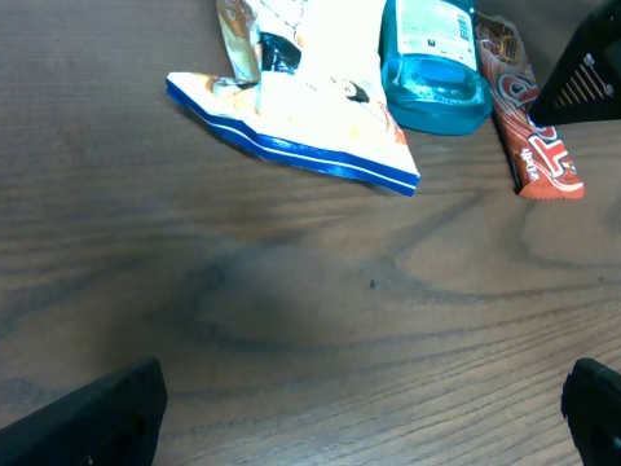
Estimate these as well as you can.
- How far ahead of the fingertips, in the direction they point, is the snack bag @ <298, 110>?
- 151 mm
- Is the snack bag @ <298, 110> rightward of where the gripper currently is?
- No
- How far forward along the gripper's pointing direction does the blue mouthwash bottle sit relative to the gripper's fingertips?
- 206 mm
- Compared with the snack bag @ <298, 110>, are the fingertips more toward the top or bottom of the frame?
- Bottom
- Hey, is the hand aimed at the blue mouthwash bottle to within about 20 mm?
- No
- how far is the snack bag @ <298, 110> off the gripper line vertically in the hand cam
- 34 mm up
